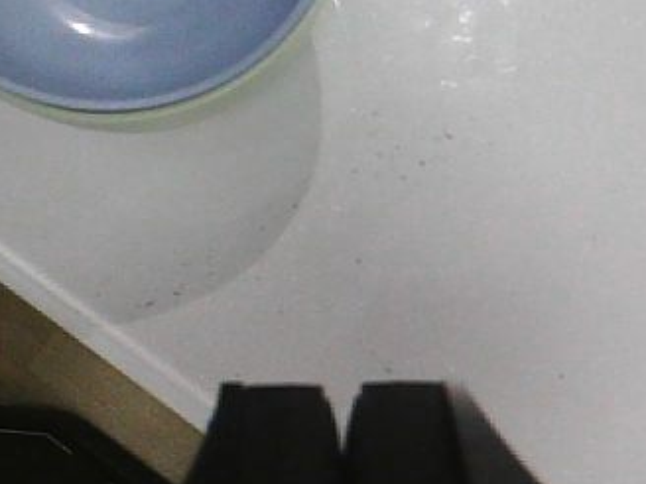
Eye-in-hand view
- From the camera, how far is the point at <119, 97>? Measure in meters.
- Estimated at 0.31 m.
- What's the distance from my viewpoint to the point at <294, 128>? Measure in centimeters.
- I'd say 33 cm.
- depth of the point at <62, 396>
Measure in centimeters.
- The camera is 106 cm from the point at <62, 396>.
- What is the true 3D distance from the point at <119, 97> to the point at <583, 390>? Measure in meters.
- 0.17 m or so.
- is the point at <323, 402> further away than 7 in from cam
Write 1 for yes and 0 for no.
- 0
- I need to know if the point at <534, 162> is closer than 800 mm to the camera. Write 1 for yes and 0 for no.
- 1
